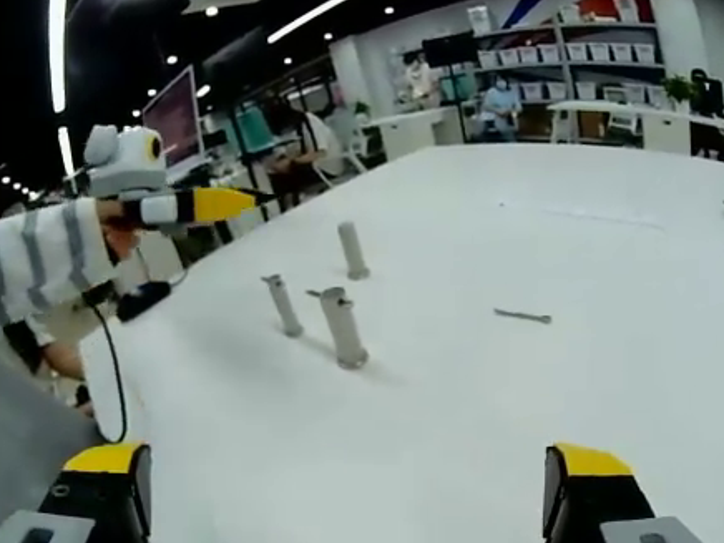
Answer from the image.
Q: Which is nearest the camera out of the point at (430, 78) and the point at (276, 356)?
A: The point at (276, 356).
Q: Say which is more distant from the camera: the point at (587, 48) or the point at (412, 241).
A: The point at (587, 48).
Q: Depth order question: does the point at (372, 449) come after the point at (171, 223) going away from the camera? Reply YES or NO.
A: NO.
Q: From the camera, how far is the point at (201, 155)?
A: 27.9in.
Q: Compute the norm of the vector from the point at (412, 241) to the point at (587, 48).
A: 198.4in.
Q: Kindly provide the distance between the point at (276, 356) and the point at (171, 223).
A: 5.9in.
